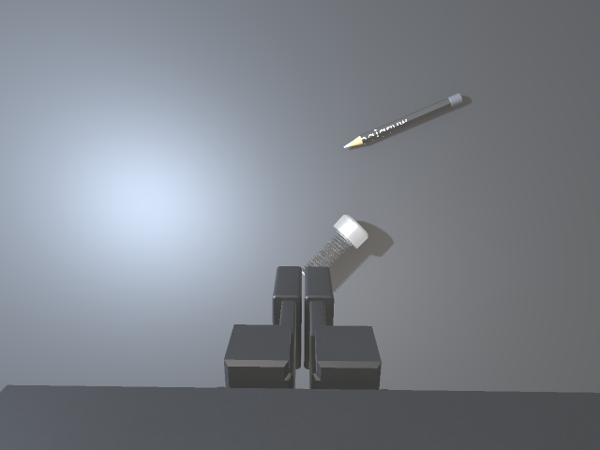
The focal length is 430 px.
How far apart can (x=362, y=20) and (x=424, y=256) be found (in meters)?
0.255

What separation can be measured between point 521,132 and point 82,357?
49.0cm

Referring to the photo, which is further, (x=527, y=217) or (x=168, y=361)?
(x=168, y=361)

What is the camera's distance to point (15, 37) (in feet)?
1.730

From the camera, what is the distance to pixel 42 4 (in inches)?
20.79

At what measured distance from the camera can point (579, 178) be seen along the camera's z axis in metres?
0.385

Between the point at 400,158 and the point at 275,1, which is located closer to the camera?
the point at 400,158

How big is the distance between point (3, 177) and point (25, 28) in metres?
0.190

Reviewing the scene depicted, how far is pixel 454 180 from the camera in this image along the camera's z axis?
0.404m

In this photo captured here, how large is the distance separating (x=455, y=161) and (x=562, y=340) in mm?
182

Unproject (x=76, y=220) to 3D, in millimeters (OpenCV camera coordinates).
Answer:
(-246, -5, 469)

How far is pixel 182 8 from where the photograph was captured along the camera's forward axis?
1.609 feet

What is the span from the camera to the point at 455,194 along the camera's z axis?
0.402 metres

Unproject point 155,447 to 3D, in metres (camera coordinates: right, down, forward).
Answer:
(-0.025, 0.038, 0.073)

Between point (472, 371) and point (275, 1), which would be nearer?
point (472, 371)

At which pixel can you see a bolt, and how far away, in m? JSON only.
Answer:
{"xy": [345, 236], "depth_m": 0.383}

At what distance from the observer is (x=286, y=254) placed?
42.1 centimetres

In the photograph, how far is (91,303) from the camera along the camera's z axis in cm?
45.0
